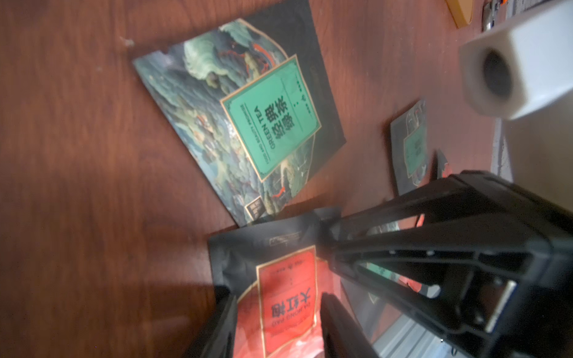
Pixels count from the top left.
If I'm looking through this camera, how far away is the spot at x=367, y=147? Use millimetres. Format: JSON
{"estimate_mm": 166}
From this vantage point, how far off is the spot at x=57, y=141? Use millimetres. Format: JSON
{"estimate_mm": 61}
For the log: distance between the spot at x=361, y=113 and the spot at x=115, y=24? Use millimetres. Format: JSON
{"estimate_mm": 145}
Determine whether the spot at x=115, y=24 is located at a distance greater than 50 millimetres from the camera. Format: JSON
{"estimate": true}
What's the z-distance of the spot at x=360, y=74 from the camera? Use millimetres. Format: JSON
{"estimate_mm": 154}
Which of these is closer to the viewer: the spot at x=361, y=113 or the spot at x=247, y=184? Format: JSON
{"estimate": "spot at x=247, y=184"}
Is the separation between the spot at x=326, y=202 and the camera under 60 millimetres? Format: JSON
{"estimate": false}
